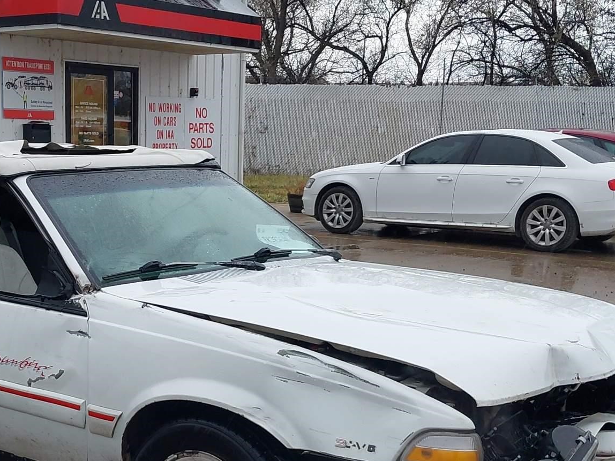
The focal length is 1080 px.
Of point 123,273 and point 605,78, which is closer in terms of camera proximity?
point 123,273

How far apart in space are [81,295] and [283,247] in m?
1.24

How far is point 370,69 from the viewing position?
1771 inches

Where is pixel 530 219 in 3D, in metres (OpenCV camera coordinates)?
(2.71, -0.12, 13.87)

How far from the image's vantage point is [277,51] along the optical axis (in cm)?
4405

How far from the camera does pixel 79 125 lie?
16377mm

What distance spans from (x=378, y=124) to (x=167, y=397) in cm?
2633

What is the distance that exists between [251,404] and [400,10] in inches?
1647

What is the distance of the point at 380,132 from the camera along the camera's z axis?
96.9ft

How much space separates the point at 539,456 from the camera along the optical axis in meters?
3.48

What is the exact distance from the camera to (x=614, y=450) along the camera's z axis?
3784mm

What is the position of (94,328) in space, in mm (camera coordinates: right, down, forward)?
(-758, 347, 3784)

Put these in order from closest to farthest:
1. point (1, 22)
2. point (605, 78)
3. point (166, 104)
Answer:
point (1, 22) → point (166, 104) → point (605, 78)

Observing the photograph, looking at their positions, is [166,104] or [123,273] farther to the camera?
[166,104]

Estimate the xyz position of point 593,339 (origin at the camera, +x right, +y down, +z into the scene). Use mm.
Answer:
(958, 376, 3812)

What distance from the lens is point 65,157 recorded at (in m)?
4.66

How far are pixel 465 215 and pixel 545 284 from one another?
355cm

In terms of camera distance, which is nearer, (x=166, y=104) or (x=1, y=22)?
(x=1, y=22)

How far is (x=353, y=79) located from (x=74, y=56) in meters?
29.6

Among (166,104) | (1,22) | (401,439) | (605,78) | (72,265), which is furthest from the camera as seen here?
(605,78)

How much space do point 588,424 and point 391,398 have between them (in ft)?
3.43

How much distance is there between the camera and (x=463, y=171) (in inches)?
567

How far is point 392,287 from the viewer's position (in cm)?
432
